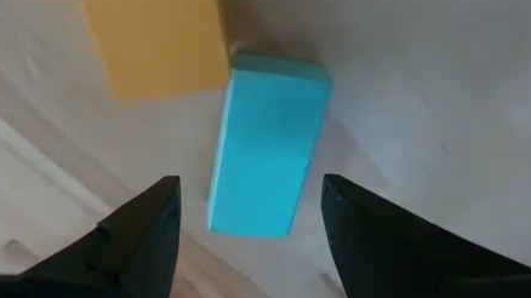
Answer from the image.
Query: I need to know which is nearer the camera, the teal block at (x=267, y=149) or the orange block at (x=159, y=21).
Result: The orange block is nearer.
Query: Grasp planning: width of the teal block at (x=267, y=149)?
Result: I'd estimate 29 mm.
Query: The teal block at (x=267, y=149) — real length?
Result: Roughly 62 mm at its longest.
